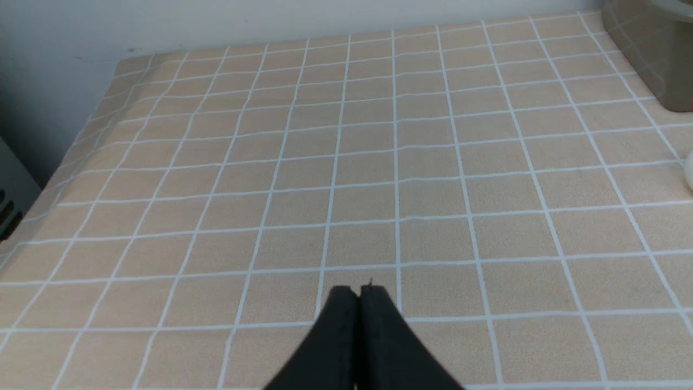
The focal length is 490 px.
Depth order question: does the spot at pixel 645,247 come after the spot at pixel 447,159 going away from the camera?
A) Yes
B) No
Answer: B)
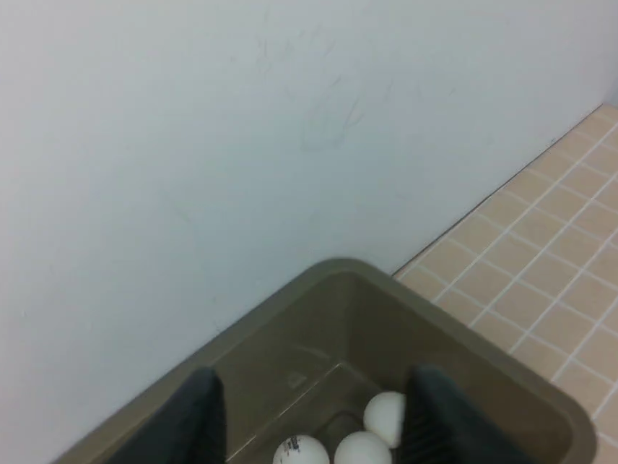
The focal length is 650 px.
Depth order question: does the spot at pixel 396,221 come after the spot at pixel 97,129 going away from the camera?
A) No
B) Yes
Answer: B)
